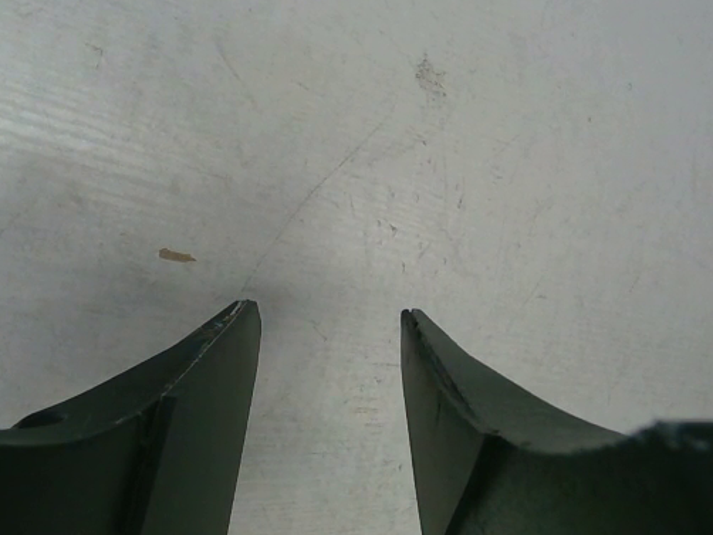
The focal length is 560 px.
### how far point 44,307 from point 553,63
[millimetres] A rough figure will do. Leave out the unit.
248

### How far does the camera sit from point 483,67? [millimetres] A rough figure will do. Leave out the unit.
252

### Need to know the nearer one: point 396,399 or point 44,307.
point 44,307

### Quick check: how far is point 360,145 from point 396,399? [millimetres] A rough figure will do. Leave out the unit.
111

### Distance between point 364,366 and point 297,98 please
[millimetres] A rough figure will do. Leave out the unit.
112

